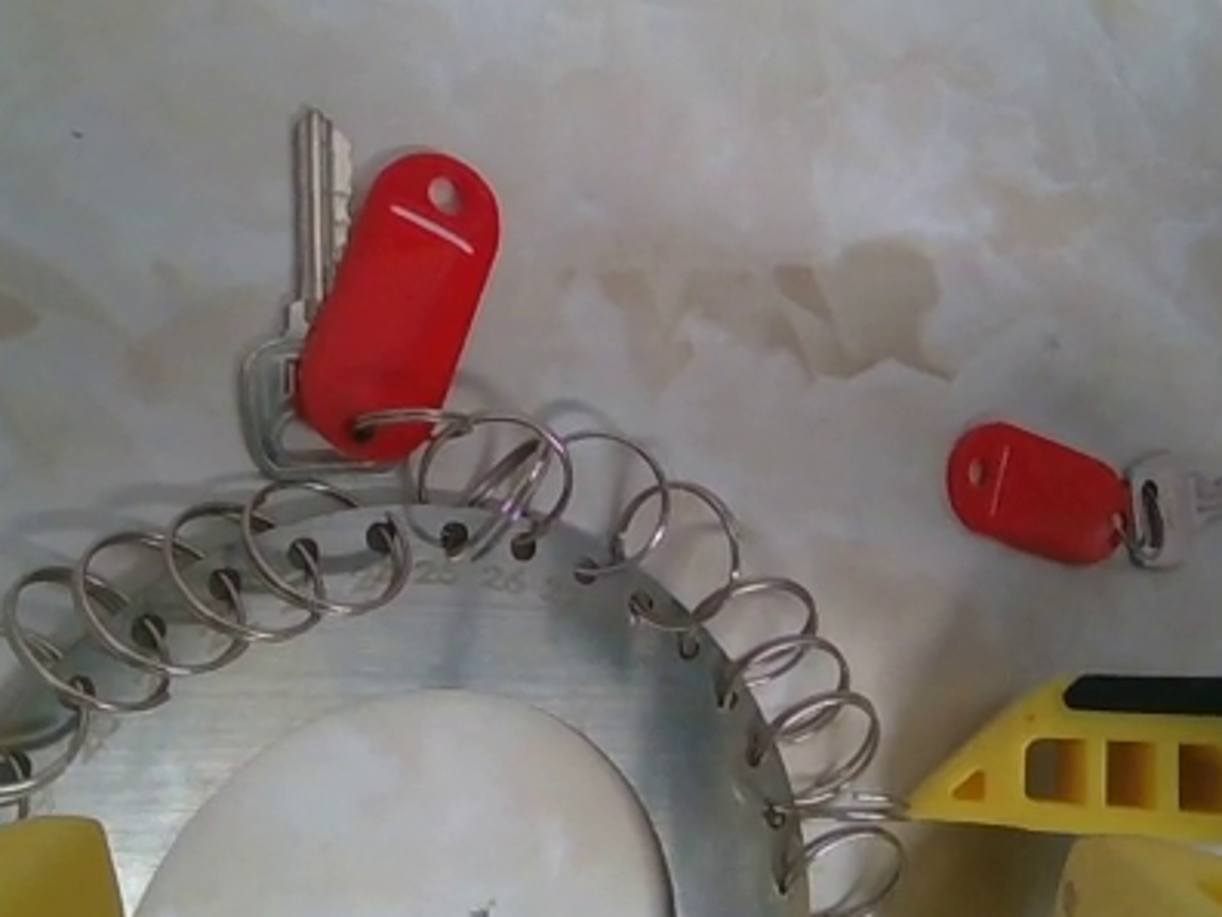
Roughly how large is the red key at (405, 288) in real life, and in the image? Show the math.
True size ≈ 4.8 cm
Edge pixels: (345, 453), (453, 158)
Apparent size = √((453 - 345)² + (453 - 158)²) = 314 px
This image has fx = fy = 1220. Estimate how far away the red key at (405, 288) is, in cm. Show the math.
Distance = focal length × true size / apparent size = 1220 × 4.8 / 314 = 18.6 cm
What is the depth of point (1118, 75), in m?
0.267
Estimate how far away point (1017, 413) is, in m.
0.244
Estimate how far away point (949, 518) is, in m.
0.233
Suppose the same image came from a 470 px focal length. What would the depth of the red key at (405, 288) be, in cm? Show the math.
Distance = focal length × true size / apparent size = 470 × 4.8 / 314 = 7.2 cm
